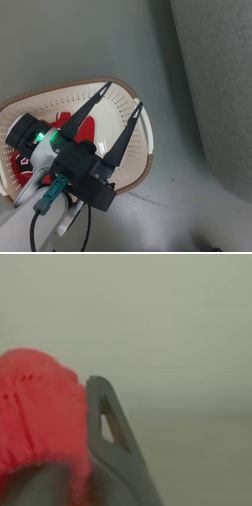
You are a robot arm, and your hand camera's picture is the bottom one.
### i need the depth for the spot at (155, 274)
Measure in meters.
approximately 0.406 m

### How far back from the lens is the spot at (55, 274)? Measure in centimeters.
approximately 37.8 cm

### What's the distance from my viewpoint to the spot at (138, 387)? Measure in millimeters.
approximately 496 mm

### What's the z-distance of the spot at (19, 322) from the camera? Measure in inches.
approximately 15.7 in

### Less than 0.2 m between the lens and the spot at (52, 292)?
no

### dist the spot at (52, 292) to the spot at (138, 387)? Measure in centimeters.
approximately 16.6 cm

